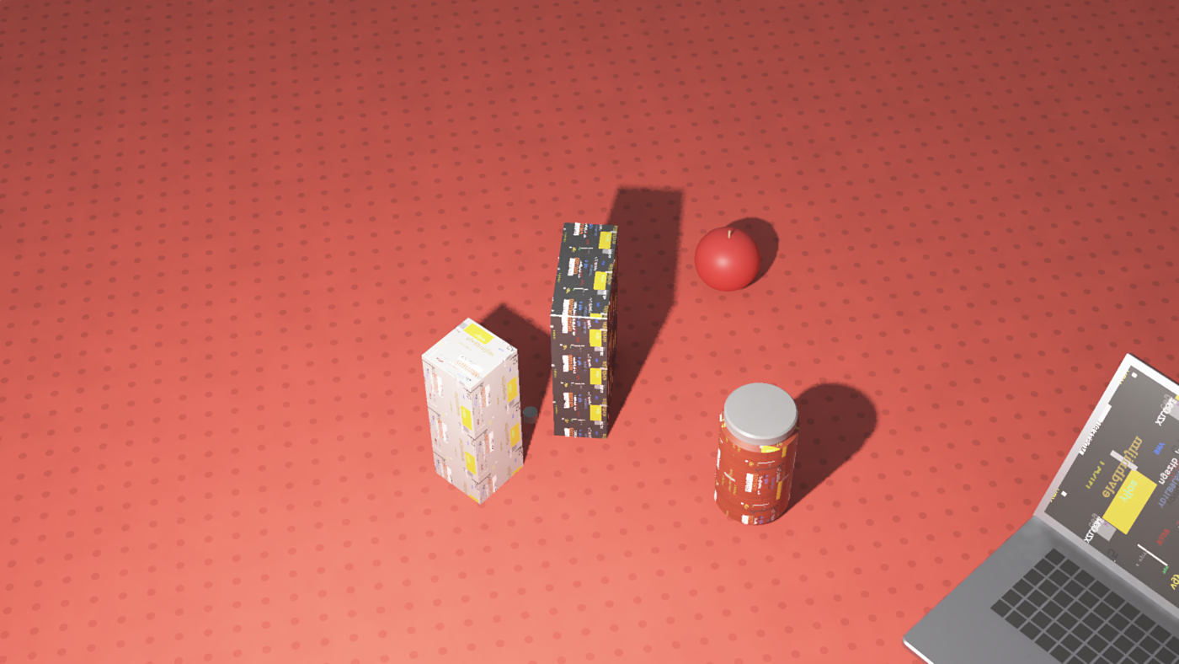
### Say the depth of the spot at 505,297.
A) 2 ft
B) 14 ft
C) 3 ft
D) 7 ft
D

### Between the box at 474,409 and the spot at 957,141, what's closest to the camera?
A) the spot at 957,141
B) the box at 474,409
B

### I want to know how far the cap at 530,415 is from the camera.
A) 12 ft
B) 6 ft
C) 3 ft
B

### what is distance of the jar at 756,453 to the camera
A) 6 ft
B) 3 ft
A

